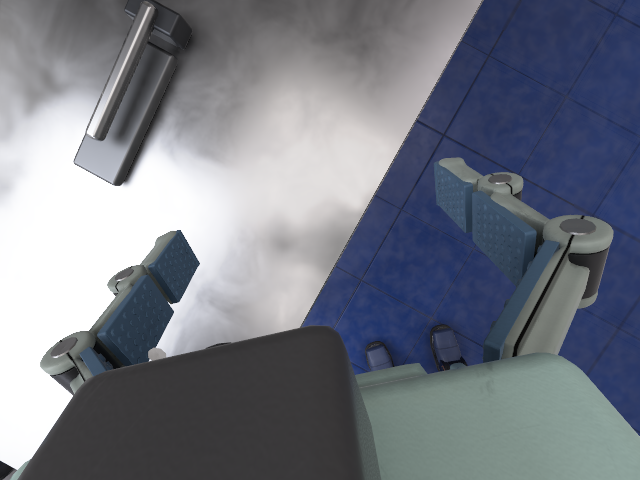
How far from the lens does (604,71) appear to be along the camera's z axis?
41.77 inches

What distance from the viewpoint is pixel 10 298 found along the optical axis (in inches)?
13.33

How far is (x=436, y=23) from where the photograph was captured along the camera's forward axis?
0.949ft

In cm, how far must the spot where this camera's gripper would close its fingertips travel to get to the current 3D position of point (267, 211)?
15.1

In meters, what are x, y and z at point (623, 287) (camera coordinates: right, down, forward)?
(1.089, 0.170, 1.122)

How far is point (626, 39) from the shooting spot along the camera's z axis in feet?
3.439

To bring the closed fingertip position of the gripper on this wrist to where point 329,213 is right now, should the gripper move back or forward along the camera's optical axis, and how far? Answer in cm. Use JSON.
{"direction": "forward", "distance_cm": 13.9}

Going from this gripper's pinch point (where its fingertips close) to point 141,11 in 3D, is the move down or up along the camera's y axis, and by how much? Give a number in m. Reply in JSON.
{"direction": "up", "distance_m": 0.184}

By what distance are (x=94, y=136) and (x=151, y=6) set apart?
0.405ft

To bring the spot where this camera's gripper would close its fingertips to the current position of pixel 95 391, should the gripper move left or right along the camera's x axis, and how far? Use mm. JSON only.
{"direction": "left", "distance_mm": 18}

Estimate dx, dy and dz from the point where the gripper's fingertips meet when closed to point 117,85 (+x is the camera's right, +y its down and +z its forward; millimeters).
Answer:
(-173, -124, 106)

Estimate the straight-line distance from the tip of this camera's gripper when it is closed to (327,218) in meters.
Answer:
0.141

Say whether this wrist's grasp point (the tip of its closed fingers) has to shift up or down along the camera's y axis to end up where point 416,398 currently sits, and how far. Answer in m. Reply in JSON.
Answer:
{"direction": "down", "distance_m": 0.036}

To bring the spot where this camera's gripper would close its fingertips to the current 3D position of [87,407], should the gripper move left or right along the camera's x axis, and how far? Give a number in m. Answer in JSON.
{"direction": "left", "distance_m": 0.017}

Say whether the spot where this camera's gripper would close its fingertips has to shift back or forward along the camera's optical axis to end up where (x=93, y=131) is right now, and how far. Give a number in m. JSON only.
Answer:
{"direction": "forward", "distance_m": 0.110}

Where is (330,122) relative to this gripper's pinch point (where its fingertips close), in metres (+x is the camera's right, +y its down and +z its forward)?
(0.017, -0.101, 0.131)

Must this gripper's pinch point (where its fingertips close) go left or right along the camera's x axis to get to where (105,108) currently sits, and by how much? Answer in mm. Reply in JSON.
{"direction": "left", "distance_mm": 185}

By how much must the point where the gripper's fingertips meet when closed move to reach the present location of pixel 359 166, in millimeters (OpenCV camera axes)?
(45, -59, 133)

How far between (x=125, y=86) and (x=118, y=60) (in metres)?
0.020
